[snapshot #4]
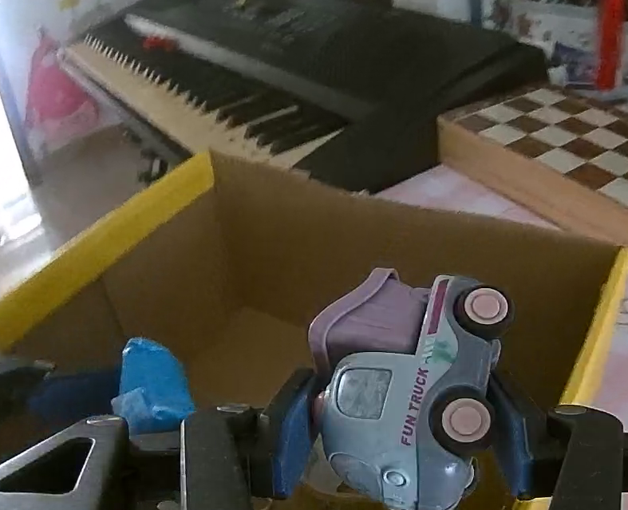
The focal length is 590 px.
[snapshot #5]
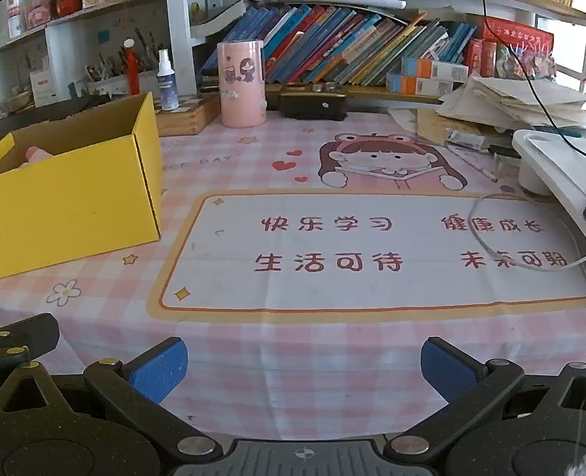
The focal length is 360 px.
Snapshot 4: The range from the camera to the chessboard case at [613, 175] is 393 millimeters.
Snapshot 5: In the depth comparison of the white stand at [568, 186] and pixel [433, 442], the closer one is pixel [433, 442].
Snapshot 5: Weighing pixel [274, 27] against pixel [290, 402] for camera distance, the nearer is pixel [290, 402].
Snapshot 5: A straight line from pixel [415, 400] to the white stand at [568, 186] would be 304 millimeters long.
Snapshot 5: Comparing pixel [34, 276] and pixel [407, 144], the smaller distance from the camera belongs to pixel [34, 276].
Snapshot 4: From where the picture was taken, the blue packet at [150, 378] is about 200 millimeters away.
